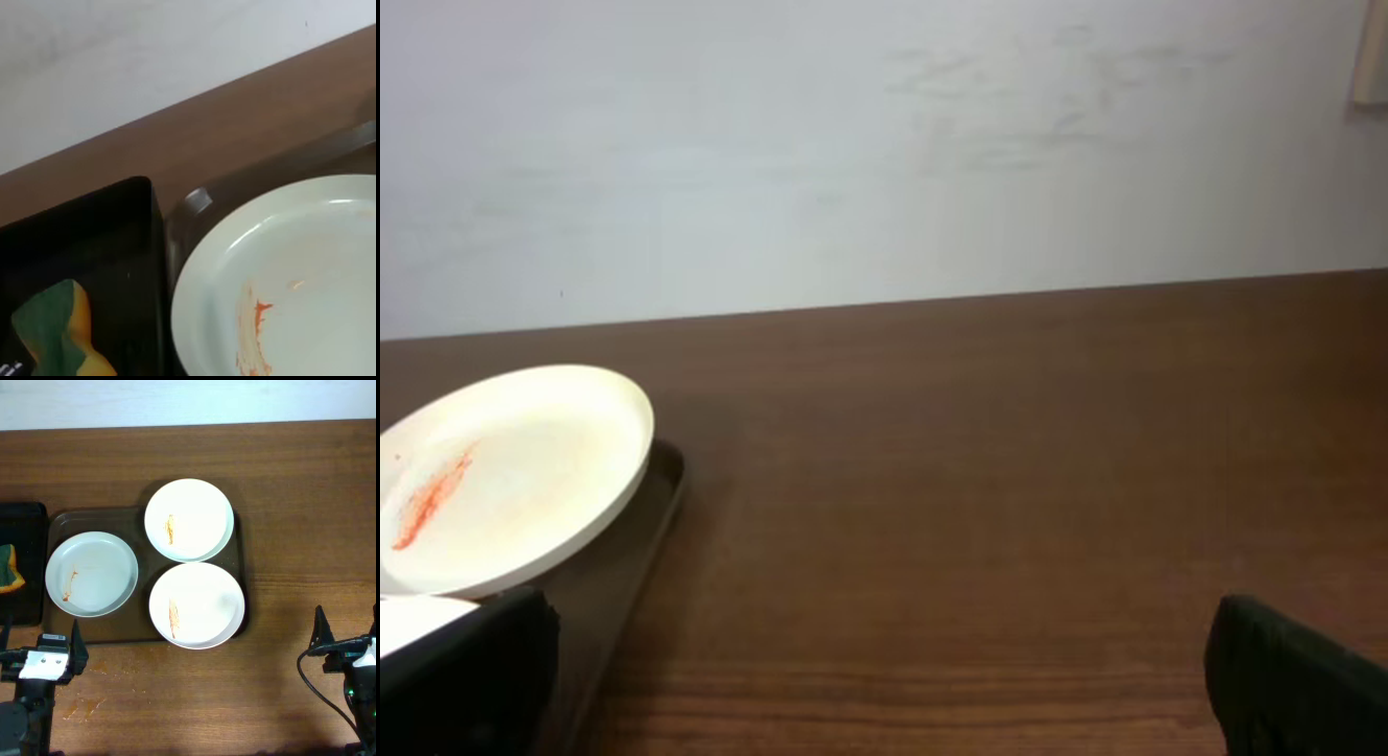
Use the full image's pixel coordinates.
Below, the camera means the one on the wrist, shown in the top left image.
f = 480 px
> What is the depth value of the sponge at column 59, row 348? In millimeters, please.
312 mm
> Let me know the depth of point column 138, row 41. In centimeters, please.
58.4 cm
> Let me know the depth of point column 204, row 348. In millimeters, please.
296 mm
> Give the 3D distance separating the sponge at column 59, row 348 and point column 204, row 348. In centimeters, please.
9.5 cm
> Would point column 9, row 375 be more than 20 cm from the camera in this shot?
Yes
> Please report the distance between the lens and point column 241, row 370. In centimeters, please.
27.9 cm
